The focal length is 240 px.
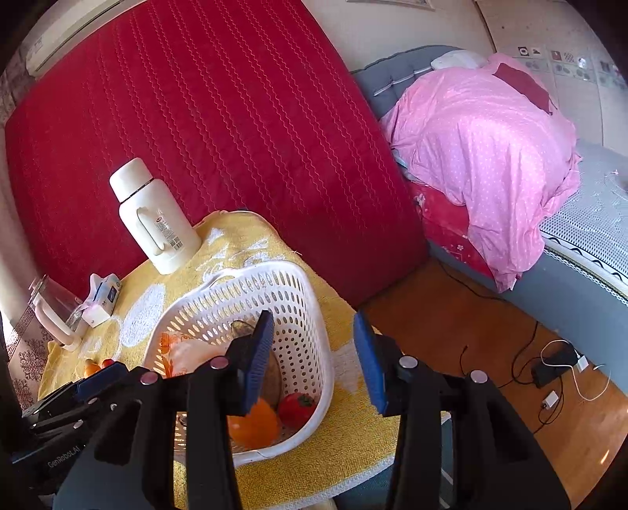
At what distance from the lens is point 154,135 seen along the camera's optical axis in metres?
0.70

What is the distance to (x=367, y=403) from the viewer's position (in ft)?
0.52

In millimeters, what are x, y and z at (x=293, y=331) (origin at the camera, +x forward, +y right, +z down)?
(232, -17, 74)

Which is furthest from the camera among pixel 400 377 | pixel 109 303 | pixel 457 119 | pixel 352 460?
pixel 457 119

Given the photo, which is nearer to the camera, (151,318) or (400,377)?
(400,377)

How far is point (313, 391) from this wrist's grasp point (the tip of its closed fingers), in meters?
0.09

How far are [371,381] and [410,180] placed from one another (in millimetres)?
1186

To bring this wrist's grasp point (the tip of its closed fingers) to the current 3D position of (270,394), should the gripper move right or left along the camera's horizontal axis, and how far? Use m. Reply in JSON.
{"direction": "left", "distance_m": 0.033}

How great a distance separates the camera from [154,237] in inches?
15.62

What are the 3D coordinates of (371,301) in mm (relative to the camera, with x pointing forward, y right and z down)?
(1130, 291, 213)

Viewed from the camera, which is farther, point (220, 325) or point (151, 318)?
point (151, 318)

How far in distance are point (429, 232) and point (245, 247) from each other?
95.4 cm

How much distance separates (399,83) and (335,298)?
1.47 metres

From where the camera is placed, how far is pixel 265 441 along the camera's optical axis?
11.7 cm

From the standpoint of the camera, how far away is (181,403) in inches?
2.52

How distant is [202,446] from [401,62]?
1.76 meters

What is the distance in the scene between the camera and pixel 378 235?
3.445 feet

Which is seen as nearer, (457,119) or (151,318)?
(151,318)

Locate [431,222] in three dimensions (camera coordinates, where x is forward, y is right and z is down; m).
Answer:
(1.022, 0.566, -0.165)

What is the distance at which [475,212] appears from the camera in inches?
28.10

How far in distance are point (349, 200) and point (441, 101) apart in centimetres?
68.0

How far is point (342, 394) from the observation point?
173 millimetres

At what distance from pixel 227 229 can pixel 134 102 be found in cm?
78.8

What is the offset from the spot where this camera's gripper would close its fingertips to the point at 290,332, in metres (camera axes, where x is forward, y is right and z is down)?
(0.103, -0.021, 0.039)

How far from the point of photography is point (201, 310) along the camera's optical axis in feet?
0.75

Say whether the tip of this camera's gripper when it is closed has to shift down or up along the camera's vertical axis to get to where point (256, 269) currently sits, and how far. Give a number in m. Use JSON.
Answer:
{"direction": "up", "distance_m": 0.026}

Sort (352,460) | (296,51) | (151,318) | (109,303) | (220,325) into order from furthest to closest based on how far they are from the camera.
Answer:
1. (296,51)
2. (109,303)
3. (151,318)
4. (220,325)
5. (352,460)
